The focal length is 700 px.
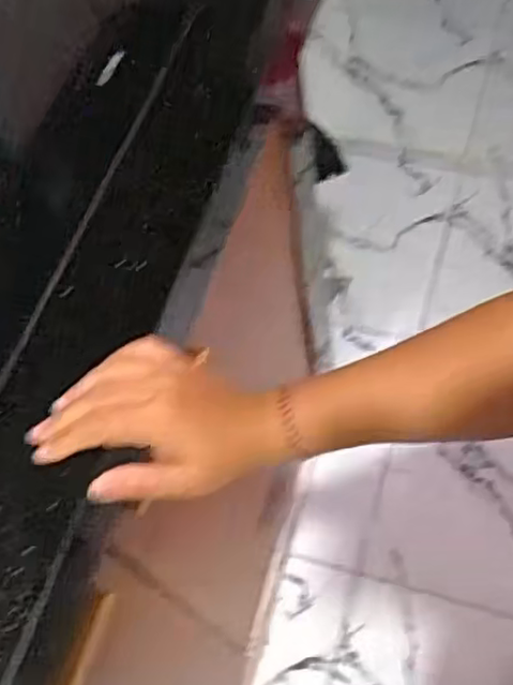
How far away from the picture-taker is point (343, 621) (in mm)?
1192

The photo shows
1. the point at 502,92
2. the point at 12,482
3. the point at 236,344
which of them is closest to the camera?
the point at 12,482

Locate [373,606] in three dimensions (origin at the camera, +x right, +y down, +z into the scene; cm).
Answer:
(20.4, 46.1, 119.5)

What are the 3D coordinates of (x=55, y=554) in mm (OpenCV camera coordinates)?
(-116, 123, 412)

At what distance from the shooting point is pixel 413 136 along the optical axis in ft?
5.673

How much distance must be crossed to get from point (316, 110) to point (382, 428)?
1446mm

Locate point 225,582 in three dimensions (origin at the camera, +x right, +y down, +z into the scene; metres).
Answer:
(-0.054, 0.426, 1.232)

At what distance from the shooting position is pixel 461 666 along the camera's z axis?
1.119m

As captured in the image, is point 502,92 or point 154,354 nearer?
point 154,354

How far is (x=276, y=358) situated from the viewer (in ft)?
5.146

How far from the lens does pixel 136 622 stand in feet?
3.865

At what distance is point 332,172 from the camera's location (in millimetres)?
1729

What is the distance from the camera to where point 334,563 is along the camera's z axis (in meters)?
1.240

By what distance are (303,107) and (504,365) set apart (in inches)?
56.27

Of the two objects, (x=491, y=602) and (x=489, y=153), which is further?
(x=489, y=153)

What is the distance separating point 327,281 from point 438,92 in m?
0.593

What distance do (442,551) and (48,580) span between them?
0.964m

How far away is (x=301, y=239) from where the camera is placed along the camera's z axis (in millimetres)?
1618

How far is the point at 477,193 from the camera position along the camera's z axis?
1.610 meters

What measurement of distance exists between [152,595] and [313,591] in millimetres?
280

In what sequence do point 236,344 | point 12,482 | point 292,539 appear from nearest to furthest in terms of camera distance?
point 12,482, point 292,539, point 236,344

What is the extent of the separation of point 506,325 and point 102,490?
26.9 centimetres

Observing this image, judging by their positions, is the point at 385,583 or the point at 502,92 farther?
the point at 502,92
